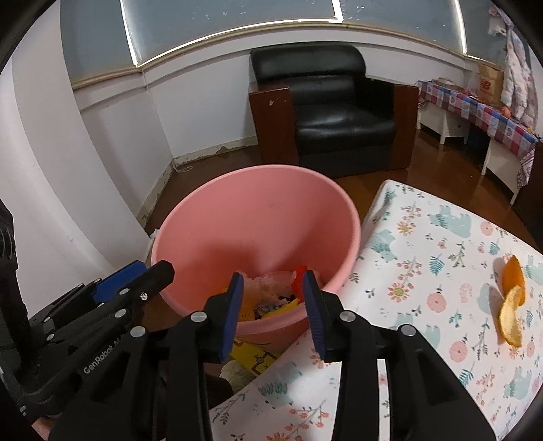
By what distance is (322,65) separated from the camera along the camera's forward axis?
1.067 metres

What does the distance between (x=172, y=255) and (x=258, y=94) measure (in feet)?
2.609

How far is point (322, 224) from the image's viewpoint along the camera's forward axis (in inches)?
10.52

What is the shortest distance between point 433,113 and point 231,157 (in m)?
1.850

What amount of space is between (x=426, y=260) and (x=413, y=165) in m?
1.289

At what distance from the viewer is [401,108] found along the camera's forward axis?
800mm

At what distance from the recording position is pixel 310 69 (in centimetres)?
108.1

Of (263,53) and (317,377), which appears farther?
(263,53)

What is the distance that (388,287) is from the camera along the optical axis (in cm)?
16.9

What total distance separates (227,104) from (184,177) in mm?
659

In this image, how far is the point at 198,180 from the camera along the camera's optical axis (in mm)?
1400

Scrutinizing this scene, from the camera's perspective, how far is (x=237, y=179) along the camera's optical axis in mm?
290

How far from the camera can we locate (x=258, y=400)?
0.114 m

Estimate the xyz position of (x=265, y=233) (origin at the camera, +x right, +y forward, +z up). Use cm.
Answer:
(-1.2, 34.9, -1.5)

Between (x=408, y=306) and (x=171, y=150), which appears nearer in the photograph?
(x=408, y=306)

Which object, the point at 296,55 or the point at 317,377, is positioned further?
the point at 296,55

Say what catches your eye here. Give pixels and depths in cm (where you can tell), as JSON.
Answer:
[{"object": "yellow wrapper", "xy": [281, 310]}, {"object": "clear plastic wrap", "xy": [267, 285]}, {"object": "floral tablecloth", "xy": [424, 271], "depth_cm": 16.9}, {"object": "checked cloth", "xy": [481, 112]}, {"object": "black armchair", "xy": [335, 101], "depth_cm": 114.5}]

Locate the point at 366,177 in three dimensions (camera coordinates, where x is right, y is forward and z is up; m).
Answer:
(0.533, 1.086, 0.266)
